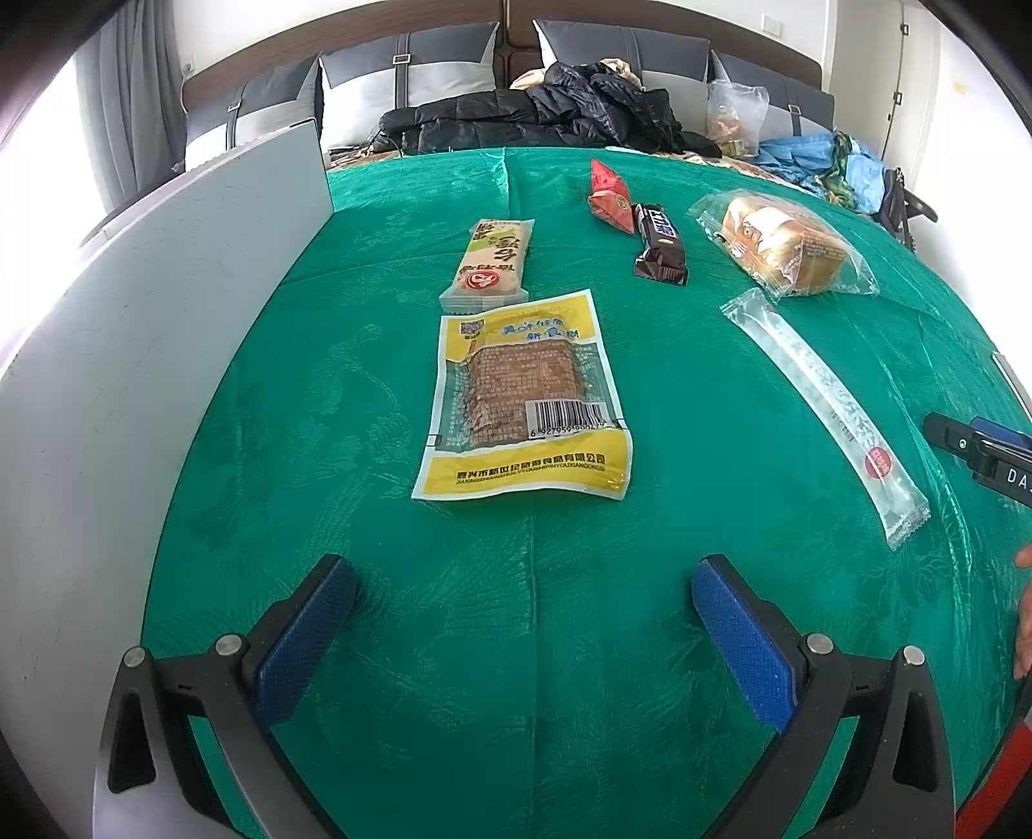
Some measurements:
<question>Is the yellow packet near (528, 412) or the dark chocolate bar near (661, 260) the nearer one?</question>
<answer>The yellow packet.</answer>
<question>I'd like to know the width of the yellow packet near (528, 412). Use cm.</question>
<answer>6.7 cm.</answer>
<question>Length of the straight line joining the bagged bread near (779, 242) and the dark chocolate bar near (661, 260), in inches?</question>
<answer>3.2 in.</answer>
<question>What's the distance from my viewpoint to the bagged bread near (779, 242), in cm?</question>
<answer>18.0 cm.</answer>
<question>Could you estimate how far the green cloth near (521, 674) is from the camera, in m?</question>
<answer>0.095 m.</answer>
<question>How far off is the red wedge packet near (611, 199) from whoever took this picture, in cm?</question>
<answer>23.5 cm.</answer>
